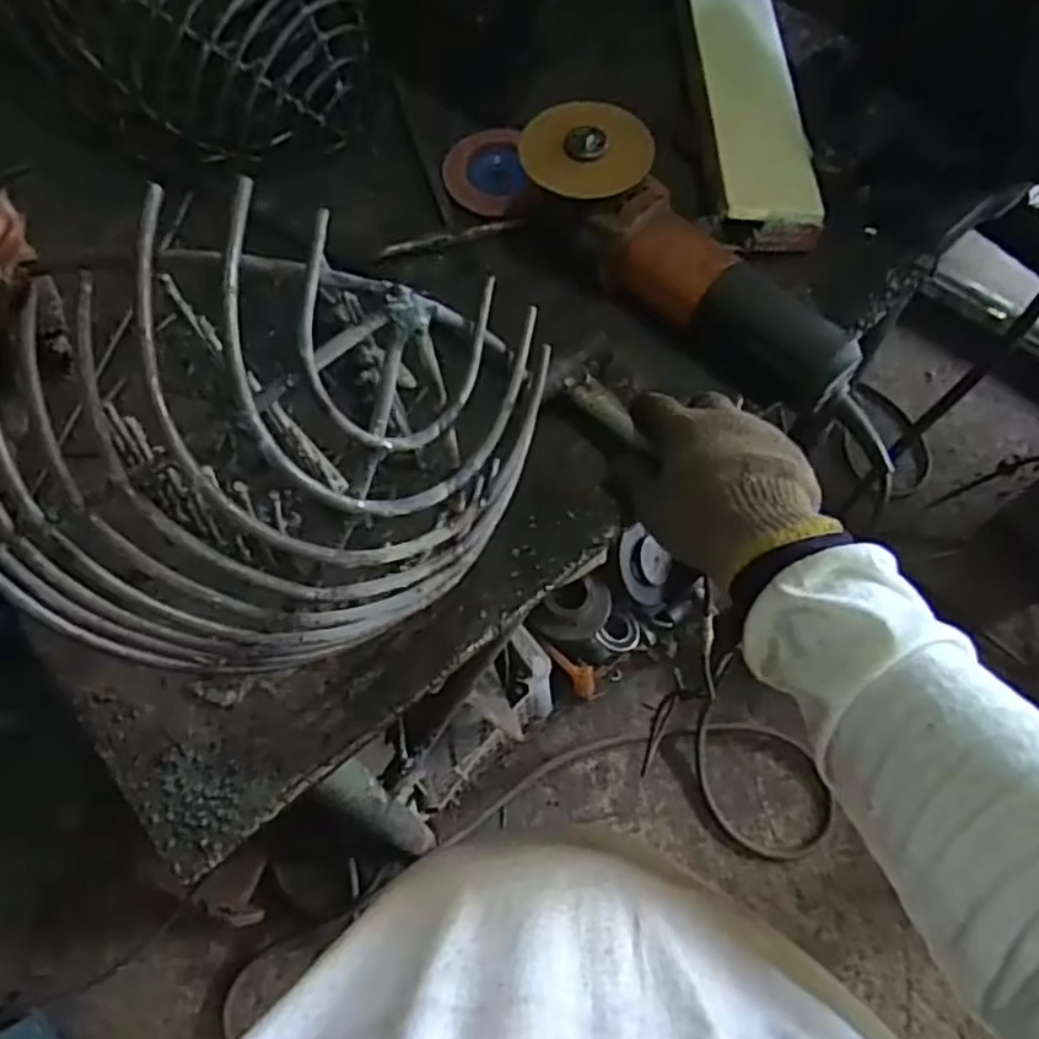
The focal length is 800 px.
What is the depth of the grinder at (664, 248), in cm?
56.5
